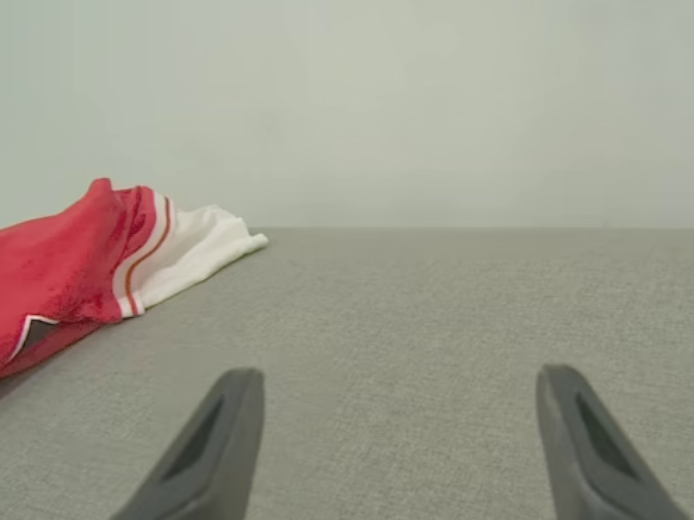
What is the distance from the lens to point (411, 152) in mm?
635

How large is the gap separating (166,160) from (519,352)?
58.8cm

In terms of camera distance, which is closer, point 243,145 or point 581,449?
point 581,449

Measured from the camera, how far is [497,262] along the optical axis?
40.3 centimetres

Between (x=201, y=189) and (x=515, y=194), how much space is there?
36.8 centimetres

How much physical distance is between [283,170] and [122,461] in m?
0.441

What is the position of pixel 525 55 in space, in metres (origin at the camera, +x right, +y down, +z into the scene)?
(0.142, -0.162, 0.542)

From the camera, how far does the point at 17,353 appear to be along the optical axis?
1.385 feet

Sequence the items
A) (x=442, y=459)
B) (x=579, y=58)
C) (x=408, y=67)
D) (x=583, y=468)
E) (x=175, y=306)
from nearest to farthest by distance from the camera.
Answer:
(x=583, y=468) < (x=442, y=459) < (x=175, y=306) < (x=579, y=58) < (x=408, y=67)

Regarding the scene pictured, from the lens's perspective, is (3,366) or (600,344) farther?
(3,366)

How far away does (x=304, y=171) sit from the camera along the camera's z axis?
2.333 feet

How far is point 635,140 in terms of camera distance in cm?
52.6

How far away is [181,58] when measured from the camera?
722 mm

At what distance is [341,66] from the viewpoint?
0.633m

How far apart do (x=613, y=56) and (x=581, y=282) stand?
0.236 meters

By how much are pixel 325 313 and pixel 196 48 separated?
16.41 inches

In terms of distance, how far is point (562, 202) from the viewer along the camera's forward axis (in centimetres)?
58.2

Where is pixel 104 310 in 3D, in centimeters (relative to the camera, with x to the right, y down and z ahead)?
(-15.4, 3.3, 45.7)

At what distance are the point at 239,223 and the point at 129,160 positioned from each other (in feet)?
1.159

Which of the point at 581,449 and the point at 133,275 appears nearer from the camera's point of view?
the point at 581,449

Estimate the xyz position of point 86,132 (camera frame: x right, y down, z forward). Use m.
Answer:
(-0.302, -0.147, 0.847)

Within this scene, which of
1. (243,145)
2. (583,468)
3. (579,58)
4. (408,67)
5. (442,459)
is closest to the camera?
(583,468)

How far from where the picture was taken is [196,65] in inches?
28.20
